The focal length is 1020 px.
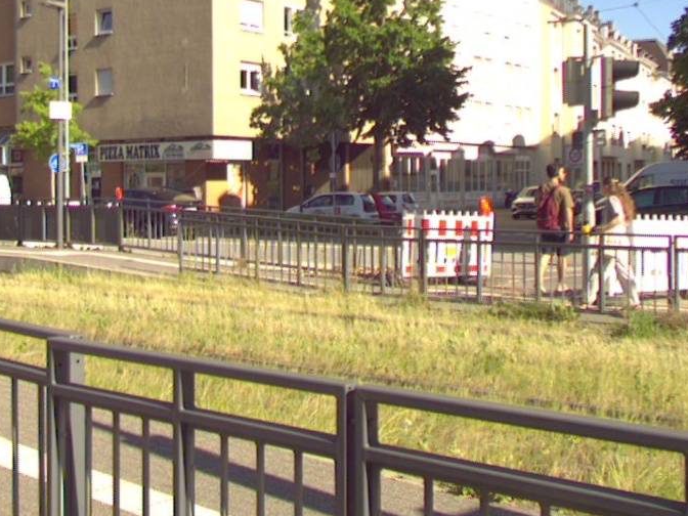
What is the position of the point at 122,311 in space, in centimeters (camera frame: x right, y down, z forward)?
(-256, 62, 1164)

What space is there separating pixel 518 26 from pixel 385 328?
6239 cm

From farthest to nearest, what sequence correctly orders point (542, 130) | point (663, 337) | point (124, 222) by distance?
1. point (542, 130)
2. point (124, 222)
3. point (663, 337)

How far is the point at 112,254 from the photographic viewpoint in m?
18.3

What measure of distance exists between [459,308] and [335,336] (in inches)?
102

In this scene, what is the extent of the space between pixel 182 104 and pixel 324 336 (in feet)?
111

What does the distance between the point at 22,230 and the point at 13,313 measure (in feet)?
28.1

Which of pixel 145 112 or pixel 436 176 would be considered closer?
pixel 145 112

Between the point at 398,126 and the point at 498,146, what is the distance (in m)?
25.7

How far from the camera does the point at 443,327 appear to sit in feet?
36.5

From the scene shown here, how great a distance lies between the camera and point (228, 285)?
13.8 metres

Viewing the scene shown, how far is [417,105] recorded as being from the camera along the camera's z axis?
43.0m

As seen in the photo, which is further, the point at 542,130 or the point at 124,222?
the point at 542,130

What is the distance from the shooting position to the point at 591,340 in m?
10.3

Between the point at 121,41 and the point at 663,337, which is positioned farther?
the point at 121,41

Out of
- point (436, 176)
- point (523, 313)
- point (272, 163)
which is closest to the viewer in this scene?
point (523, 313)

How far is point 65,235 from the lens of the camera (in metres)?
19.0

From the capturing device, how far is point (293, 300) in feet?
42.5

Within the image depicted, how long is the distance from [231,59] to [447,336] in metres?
34.9

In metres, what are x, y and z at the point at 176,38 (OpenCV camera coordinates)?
(-7.21, -9.17, 42.94)

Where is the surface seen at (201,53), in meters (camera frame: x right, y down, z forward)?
(-6.00, -8.33, 42.20)

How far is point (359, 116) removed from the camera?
4432cm

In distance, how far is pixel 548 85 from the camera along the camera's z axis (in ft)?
239
